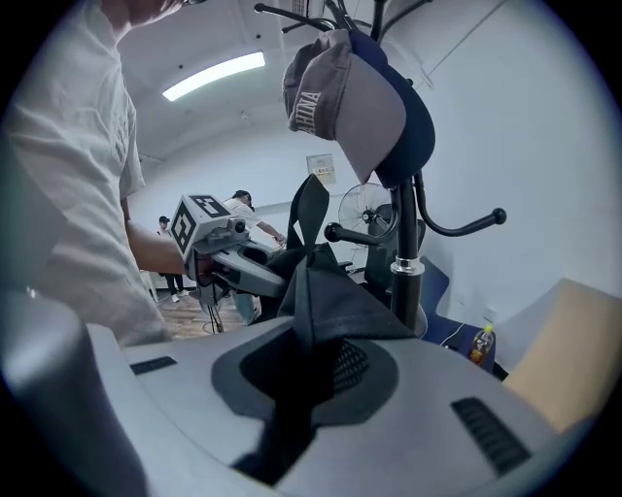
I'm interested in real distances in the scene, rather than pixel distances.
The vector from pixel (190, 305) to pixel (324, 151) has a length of 369 centimetres.
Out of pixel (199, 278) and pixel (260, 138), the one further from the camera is pixel (260, 138).
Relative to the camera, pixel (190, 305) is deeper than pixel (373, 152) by 204 centimetres.
